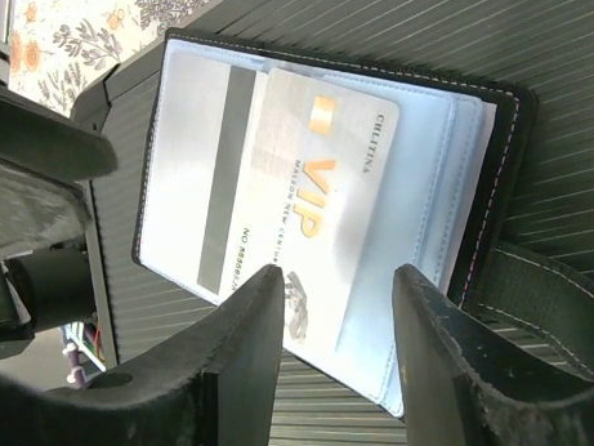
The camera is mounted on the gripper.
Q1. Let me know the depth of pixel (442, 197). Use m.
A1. 0.150 m

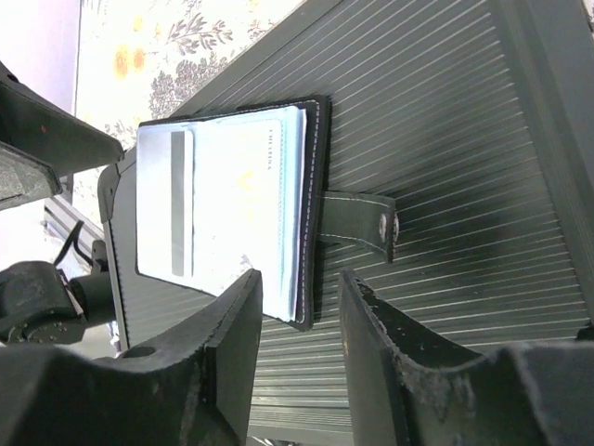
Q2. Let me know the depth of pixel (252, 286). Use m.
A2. 0.121 m

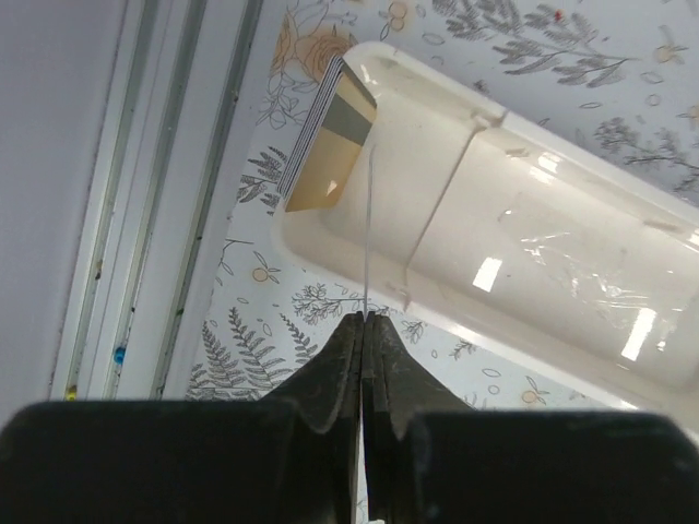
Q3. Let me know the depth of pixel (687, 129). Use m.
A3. 0.242 m

